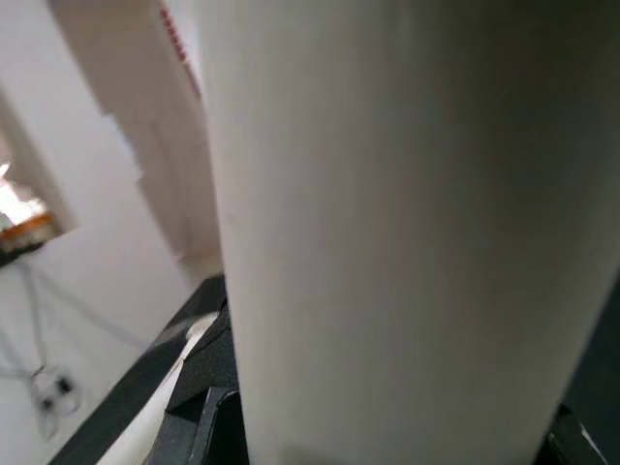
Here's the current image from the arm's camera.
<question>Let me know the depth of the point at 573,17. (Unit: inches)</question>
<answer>I'd say 1.6 in.</answer>
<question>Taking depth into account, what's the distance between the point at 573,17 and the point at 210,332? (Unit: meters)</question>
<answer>They're about 0.077 m apart.</answer>
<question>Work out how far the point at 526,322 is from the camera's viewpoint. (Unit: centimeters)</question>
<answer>Somewhere near 5.2 cm.</answer>
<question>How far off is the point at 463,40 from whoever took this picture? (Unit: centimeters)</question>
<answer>Its depth is about 4.1 cm.</answer>
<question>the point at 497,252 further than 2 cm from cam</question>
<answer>Yes</answer>
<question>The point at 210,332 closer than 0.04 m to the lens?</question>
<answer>No</answer>
